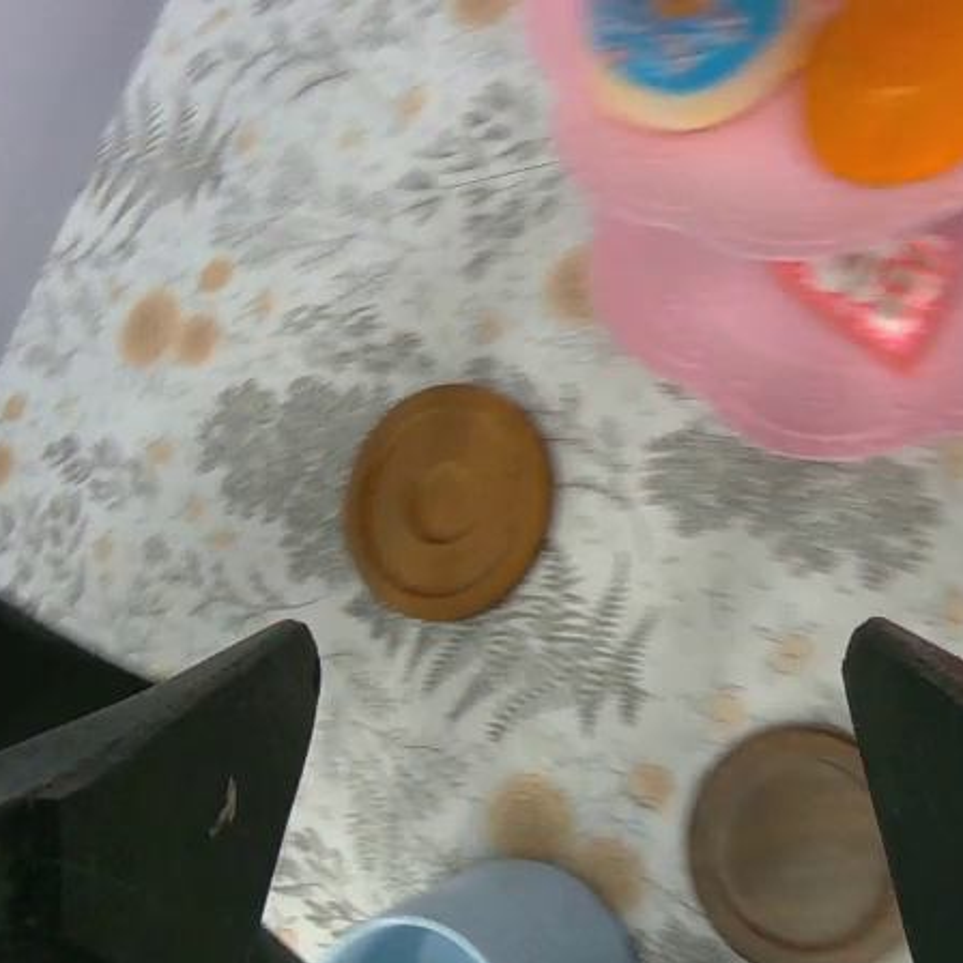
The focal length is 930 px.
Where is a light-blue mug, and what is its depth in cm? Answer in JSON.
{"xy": [497, 955], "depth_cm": 29.9}
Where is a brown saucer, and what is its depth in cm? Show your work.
Pixel: (446, 510)
Endpoints: (448, 385), (448, 620)
Span in pixels = 620 - 385 = 235 px
Real span: about 10.9 cm
Depth = focal length * real span / span in pixels = 930 * 10.9 / 235 = 43.1 cm
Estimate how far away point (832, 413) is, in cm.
35.4
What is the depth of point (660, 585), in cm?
38.4
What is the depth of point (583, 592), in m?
0.40
